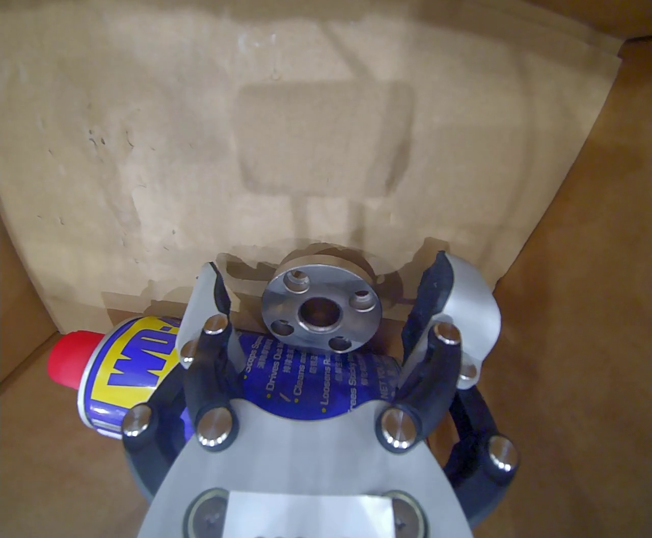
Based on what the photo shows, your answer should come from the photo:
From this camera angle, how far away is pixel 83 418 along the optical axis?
10.6cm

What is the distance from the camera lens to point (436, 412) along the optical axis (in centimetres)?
6.1

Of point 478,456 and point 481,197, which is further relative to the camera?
point 481,197

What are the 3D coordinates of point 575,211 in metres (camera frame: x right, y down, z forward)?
(0.102, -0.019, 0.086)

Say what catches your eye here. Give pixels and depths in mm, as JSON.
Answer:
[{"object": "blue-and-yellow-labelled spray can", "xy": [128, 367], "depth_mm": 109}, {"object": "metal flange", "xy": [322, 307], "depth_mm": 118}]

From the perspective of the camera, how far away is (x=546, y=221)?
10.0 centimetres

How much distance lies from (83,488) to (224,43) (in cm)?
21.3

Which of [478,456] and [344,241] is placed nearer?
[478,456]

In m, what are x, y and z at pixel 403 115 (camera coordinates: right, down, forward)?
(0.032, -0.054, 0.087)

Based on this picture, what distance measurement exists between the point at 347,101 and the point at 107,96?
0.096 m

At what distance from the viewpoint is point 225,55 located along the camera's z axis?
0.082m

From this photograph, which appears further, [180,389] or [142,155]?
[142,155]

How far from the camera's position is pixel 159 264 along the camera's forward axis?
0.435 feet

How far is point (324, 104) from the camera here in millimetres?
88

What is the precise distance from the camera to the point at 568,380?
7.7 cm

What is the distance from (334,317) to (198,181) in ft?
0.290

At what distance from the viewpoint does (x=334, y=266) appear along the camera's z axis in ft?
0.333

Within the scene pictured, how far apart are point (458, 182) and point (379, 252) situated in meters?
0.046
